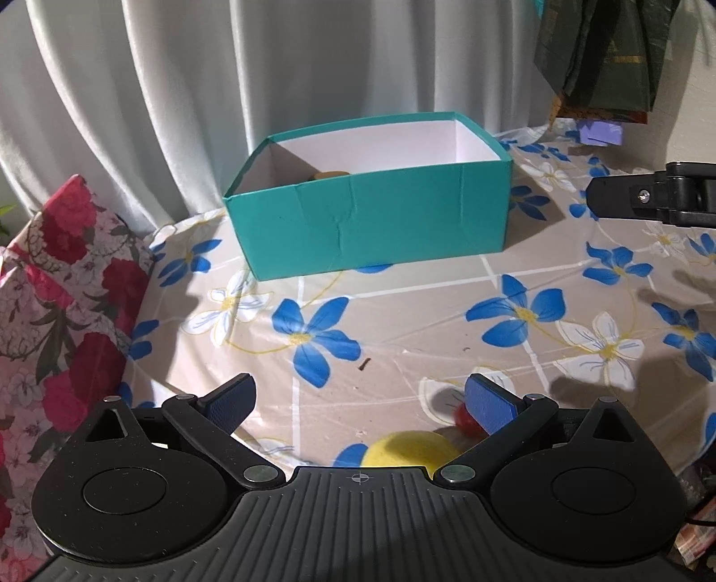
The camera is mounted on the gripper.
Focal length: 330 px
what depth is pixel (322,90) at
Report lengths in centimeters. Roughly 47.0 cm from the viewpoint.
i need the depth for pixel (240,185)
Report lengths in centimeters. The depth is 34.5 cm.
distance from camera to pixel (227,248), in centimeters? It's 43.8 cm away.
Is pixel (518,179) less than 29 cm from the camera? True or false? false
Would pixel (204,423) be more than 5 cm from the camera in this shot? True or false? true
